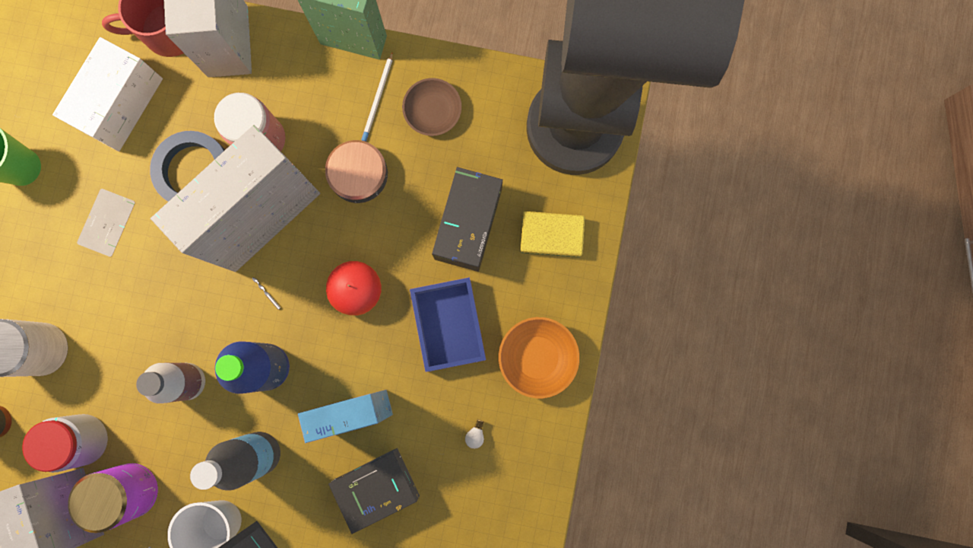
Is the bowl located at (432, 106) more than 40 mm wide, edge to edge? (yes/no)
Yes
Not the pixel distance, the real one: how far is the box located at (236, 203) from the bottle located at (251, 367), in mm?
Approximately 203 mm
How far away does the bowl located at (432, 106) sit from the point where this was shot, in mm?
Approximately 1220 mm
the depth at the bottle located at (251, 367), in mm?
Approximately 1040 mm
